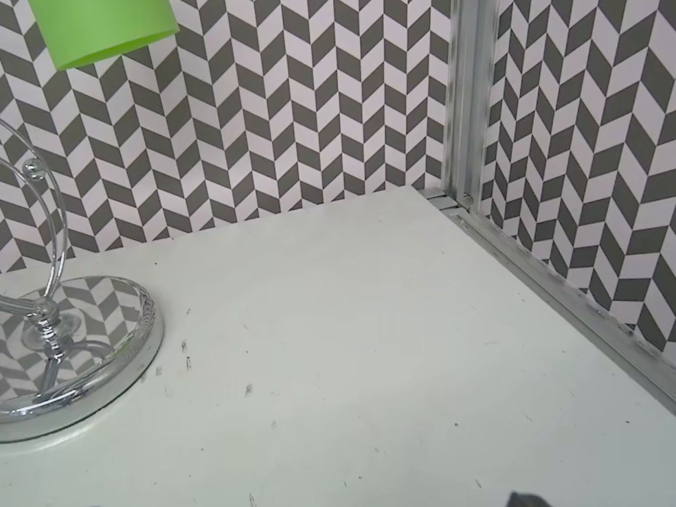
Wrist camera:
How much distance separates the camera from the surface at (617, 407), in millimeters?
I'd estimate 289 mm.
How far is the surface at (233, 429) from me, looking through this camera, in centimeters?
26.6 cm, roughly.
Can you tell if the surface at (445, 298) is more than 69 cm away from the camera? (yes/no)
No.
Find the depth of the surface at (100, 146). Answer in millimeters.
About 425 mm.
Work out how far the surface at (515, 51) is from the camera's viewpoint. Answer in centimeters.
I'd say 47.6 cm.
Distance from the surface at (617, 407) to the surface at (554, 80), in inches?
10.5 in
